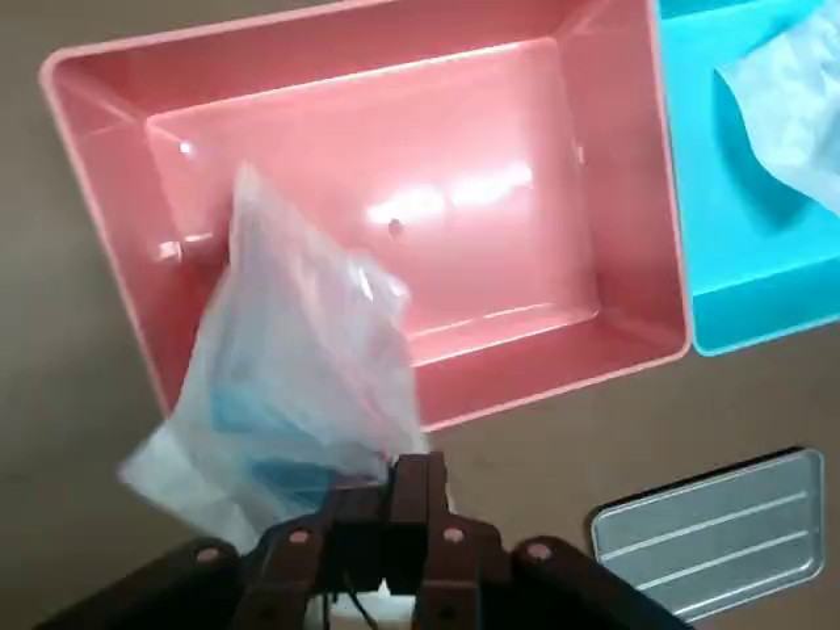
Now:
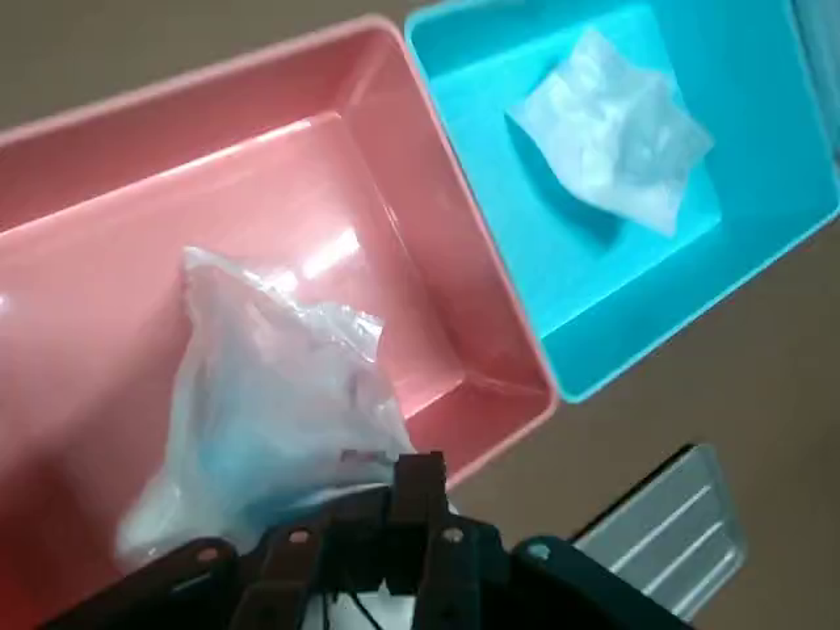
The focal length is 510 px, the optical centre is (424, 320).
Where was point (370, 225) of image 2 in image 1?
[553, 154]
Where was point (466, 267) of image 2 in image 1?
[639, 212]
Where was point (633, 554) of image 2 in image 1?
[706, 528]
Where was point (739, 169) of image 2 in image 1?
out of view
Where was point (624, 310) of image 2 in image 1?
[777, 296]
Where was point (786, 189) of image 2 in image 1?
out of view
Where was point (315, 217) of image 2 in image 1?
[507, 136]
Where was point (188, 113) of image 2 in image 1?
[438, 17]
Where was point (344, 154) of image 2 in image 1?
[548, 81]
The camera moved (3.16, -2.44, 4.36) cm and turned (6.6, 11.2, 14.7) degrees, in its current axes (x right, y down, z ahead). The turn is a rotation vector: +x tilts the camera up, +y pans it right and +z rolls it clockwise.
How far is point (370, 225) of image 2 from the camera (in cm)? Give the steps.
Match in image 1: (553, 154)
Lens distortion: small
With the camera's turn undone = (553, 154) rotated by (-6.6, -11.2, -14.7) degrees = (413, 206)
Shift in x = 413 - 370 = 43 px
Pixels from centre = 413 - 424 = -11 px
Depth = (focal length * move right - pixels from centre * move ahead) / shift = (510 * 3.16 - (-11) * 4.36) / 43 = (1611.6 - (-47.96)) / 43 = 1659.56 / 43 = 38.6 cm
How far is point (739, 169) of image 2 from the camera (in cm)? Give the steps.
Match in image 1: out of view, so can't triangulate
Depth by eye ~ 47.3 cm
